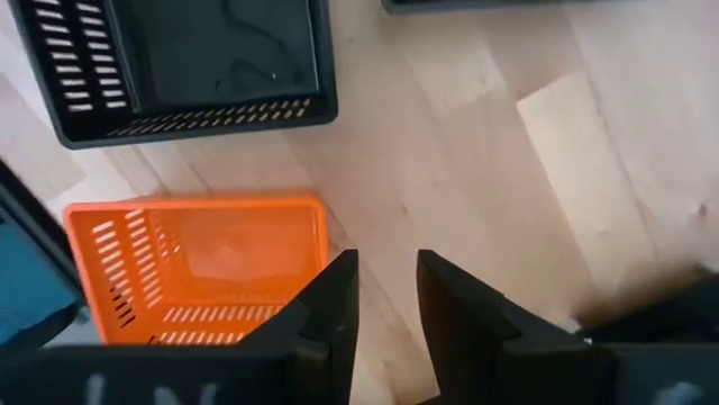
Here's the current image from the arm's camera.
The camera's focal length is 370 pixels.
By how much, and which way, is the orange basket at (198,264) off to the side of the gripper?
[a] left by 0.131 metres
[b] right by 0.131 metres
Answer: [a]
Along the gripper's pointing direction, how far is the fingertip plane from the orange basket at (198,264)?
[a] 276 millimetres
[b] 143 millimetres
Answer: [b]
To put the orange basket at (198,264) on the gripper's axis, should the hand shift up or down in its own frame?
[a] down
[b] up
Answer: [a]
